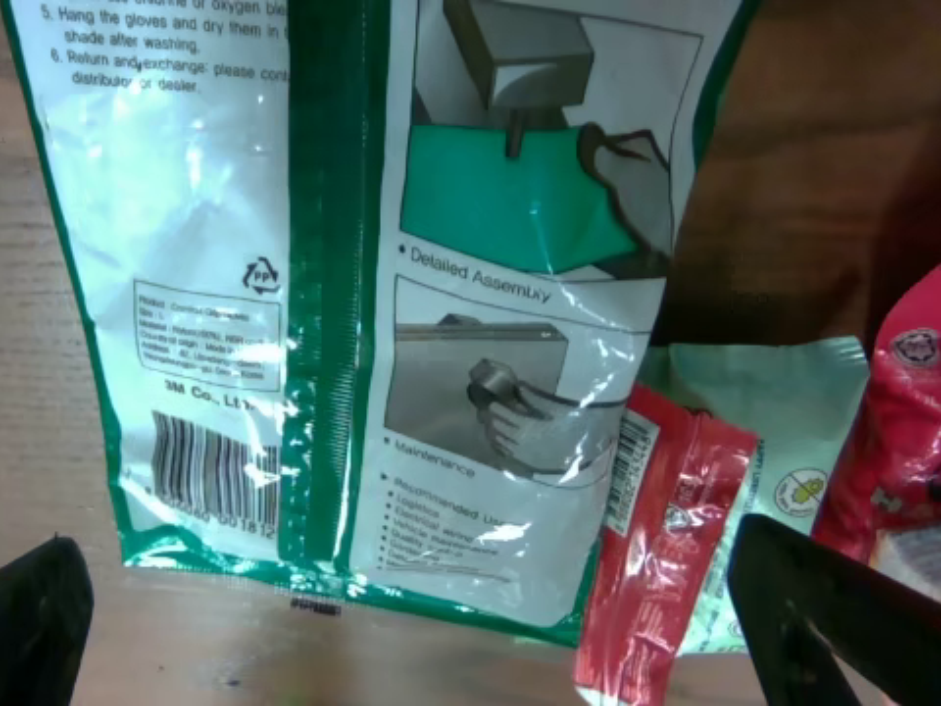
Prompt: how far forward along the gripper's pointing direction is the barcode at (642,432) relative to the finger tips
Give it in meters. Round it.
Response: Roughly 0.05m.

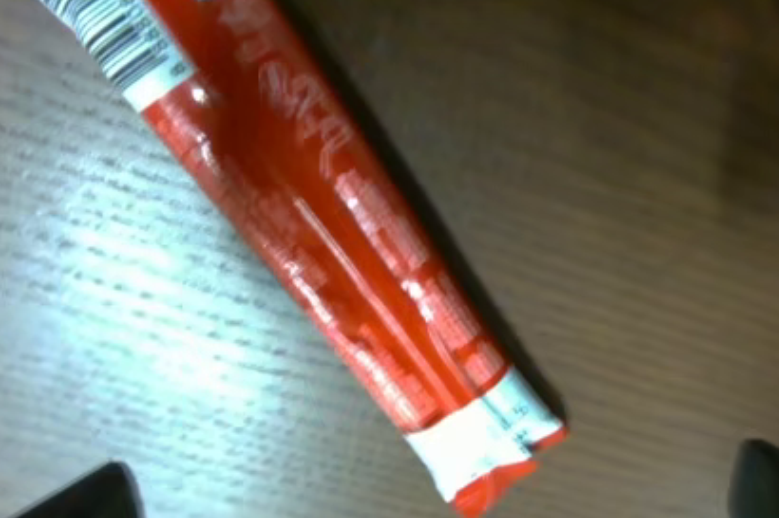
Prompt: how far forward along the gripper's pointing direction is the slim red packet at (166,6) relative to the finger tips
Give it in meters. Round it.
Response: Roughly 0.03m.

